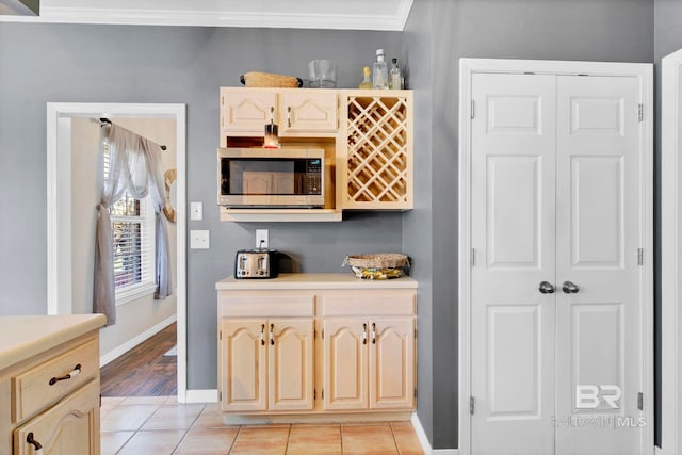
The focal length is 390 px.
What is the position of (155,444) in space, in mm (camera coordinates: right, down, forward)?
(-1059, 1238, 2203)

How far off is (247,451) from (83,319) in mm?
1302

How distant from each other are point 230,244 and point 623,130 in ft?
8.09

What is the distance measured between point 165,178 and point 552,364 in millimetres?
4540

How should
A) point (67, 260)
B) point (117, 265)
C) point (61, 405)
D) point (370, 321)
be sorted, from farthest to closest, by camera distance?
point (117, 265) > point (67, 260) > point (370, 321) > point (61, 405)

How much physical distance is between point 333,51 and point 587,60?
161 cm

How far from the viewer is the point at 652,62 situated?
203 centimetres

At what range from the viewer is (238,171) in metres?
2.35

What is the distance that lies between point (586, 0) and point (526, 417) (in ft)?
7.14

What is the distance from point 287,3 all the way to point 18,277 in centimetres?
265

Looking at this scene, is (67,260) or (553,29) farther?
(67,260)

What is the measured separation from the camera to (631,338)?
202 cm

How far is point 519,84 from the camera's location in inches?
77.2

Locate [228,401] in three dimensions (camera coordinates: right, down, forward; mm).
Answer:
(-671, 1036, 2307)

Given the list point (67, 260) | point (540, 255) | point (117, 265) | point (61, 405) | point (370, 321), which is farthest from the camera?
point (117, 265)

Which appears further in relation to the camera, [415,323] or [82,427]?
[415,323]

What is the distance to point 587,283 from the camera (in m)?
1.99

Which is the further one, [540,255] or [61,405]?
[540,255]

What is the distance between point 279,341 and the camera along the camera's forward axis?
2.32m

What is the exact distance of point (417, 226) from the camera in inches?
93.1

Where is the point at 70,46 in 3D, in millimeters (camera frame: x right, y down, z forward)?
(-1890, -1267, 2705)

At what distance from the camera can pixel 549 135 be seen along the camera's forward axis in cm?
197

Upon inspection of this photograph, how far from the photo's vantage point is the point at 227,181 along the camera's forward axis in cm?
234
